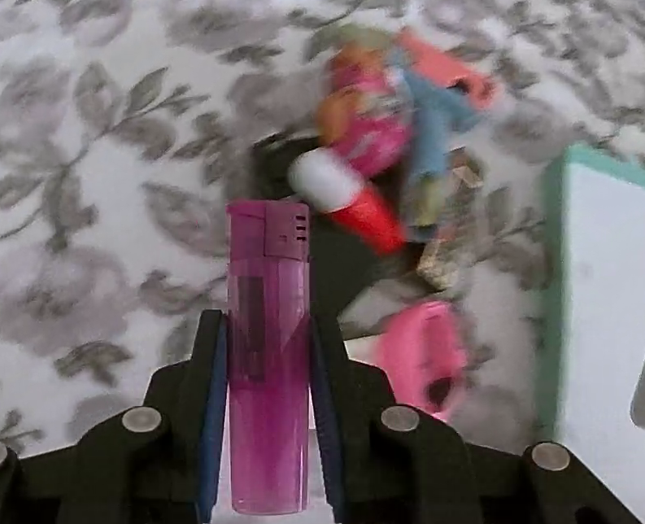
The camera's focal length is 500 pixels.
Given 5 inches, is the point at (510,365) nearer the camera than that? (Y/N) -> N.
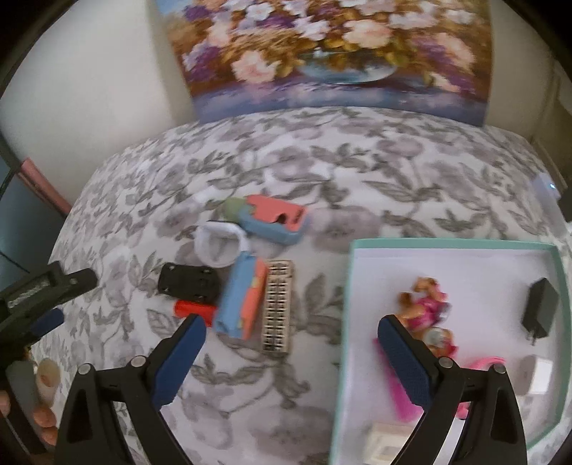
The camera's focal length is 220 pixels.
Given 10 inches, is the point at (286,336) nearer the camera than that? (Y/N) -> Y.
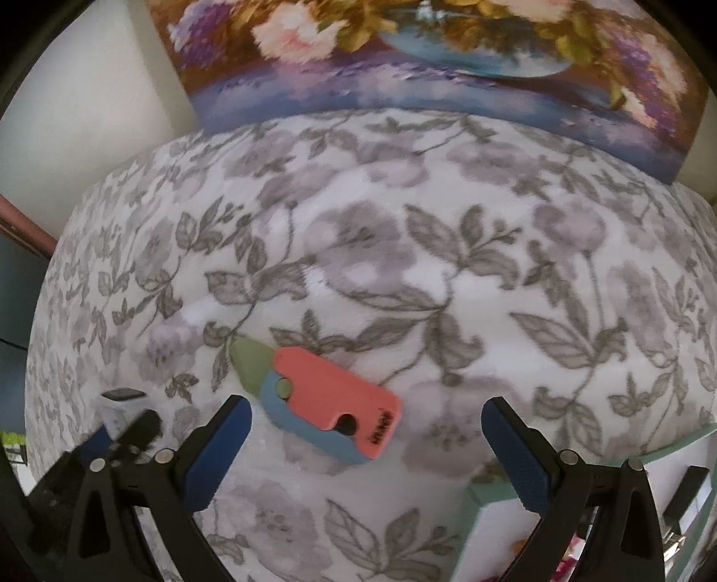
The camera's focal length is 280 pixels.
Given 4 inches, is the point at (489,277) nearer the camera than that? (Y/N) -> N.
